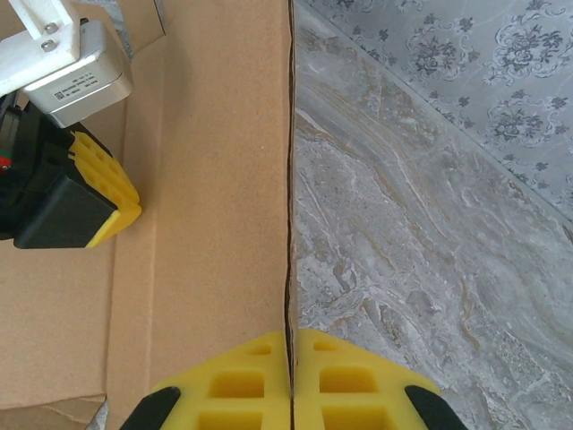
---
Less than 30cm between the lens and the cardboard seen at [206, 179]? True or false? true
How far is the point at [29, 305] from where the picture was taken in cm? 26.3cm
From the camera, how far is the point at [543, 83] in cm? 32.5cm
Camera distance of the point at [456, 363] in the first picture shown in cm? 32.4cm
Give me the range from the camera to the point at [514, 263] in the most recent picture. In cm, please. 36.9cm
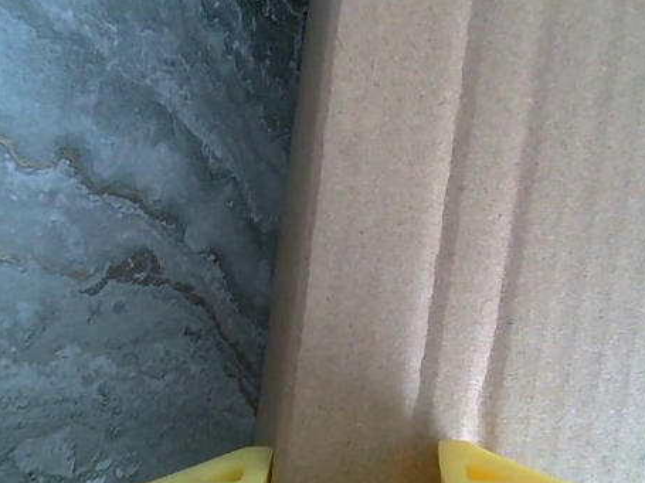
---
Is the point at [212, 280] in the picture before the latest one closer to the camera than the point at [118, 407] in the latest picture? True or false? false
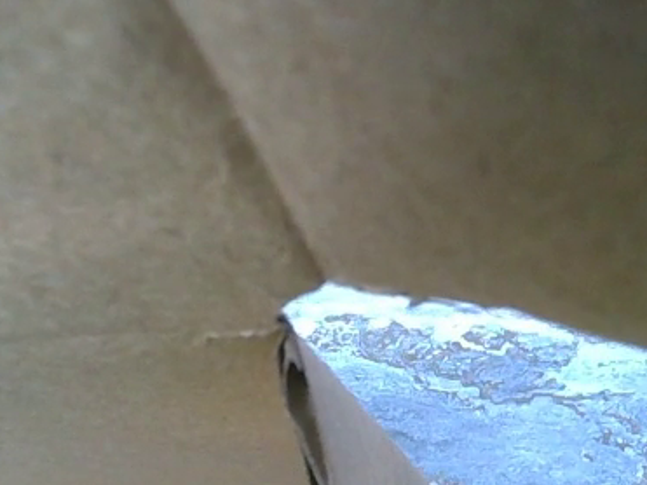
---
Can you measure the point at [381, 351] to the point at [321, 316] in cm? 4.1cm
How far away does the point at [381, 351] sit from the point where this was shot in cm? 30.6cm
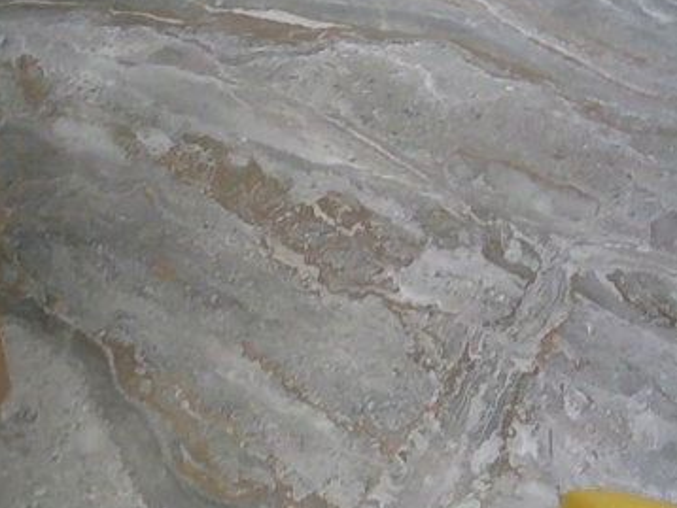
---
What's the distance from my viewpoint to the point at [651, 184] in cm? 36.1cm
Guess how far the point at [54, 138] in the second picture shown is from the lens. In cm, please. 8.8cm
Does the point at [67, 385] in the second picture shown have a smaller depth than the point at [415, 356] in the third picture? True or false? true
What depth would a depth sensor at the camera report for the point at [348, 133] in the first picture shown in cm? 35.7cm
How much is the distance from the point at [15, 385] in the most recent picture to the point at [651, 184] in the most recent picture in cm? 29.5cm
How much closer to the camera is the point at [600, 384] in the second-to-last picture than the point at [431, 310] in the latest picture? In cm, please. 5.9cm
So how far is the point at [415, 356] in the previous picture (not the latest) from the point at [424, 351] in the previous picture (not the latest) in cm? 0.5cm
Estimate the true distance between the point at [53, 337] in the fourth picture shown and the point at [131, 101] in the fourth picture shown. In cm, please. 11.8cm
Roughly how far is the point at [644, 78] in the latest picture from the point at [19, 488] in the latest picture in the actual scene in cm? 34.3cm
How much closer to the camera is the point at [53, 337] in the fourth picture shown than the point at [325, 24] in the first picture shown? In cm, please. 9.6cm
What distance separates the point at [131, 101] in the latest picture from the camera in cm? 33.8cm
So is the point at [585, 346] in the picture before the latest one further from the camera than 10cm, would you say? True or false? true
